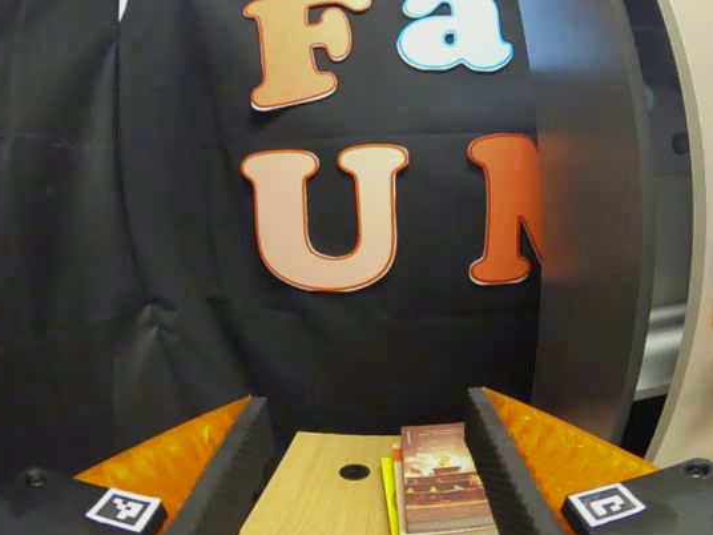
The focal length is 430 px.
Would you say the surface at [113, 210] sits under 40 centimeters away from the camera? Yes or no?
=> Yes
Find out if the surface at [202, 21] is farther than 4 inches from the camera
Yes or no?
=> Yes
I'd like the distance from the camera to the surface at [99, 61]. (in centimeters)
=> Approximately 18.7 centimeters
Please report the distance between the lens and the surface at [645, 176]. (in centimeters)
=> Approximately 8.0 centimeters
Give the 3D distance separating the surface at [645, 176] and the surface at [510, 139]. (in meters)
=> Approximately 0.116 meters
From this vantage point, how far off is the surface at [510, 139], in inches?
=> Approximately 7.3 inches
